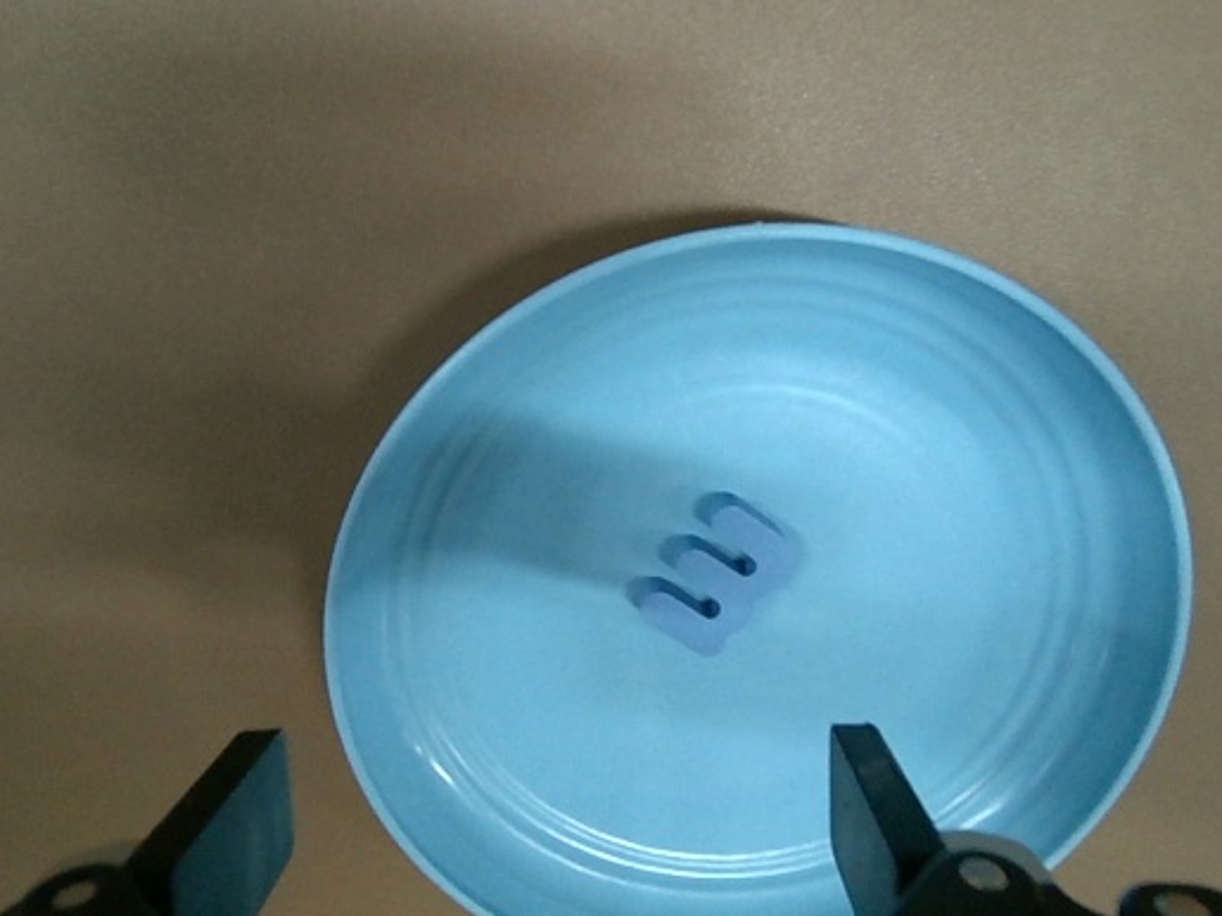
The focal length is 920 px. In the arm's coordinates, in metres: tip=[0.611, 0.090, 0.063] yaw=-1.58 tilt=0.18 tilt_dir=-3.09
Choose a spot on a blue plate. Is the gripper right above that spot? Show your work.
Blue plate: at (974, 449)
Going straight down, the gripper lands at: (571, 576)
Gap right in the picture: about 0.097 m
Gap up in the picture: about 0.030 m
Picture right, in the arm's axes = (cos(yaw), sin(yaw)) = (cos(-1.58), sin(-1.58)) = (-0.009, -1.000)
Picture up, in the arm's axes = (-sin(yaw), cos(yaw)) = (1.000, -0.009)
Move = gap right * picture right + gap up * picture up = 0.097 * (-0.009, -1.000) + 0.030 * (1.000, -0.009) = (0.029, -0.097) m
Target = tip + move = (0.611, 0.090) + (0.029, -0.097) = (0.640, -0.007) m
Distance to move = sqrt(0.029^2 + (-0.097)^2) = 0.101 m
Lined up (within 0.02 m)? 0.101 >= 0.02, so no
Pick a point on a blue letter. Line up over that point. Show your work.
Blue letter: at (713, 575)
Going straight down, the gripper lands at: (571, 576)
Gap right in the picture: about 0.034 m
Gap up in the picture: about 0.002 m
Picture right, in the arm's axes = (cos(yaw), sin(yaw)) = (cos(-1.58), sin(-1.58)) = (-0.009, -1.000)
Picture up, in the arm's axes = (-sin(yaw), cos(yaw)) = (1.000, -0.009)
Move = gap right * picture right + gap up * picture up = 0.034 * (-0.009, -1.000) + 0.002 * (1.000, -0.009) = (0.002, -0.034) m
Target = tip + move = (0.611, 0.090) + (0.002, -0.034) = (0.613, 0.056) m
Distance to move = sqrt(0.002^2 + (-0.034)^2) = 0.034 m
Lined up already (within 0.02 m)? 0.034 >= 0.02, so no
